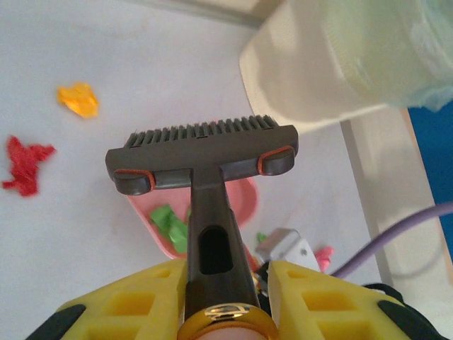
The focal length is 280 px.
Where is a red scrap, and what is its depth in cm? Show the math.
Location: (24, 157)
Opposite edges: (19, 193), (31, 145)
Apparent span = sqrt((31 - 19)^2 + (193 - 145)^2) = 49 px
Actual span ≈ 5.5 cm
Depth = focal length * actual span / apparent span = 280 * 5.5 / 49 = 31.4 cm
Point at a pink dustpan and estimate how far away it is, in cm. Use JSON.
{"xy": [244, 203], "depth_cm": 45.8}
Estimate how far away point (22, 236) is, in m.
0.308
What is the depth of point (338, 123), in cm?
68.0
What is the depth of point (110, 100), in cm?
39.4
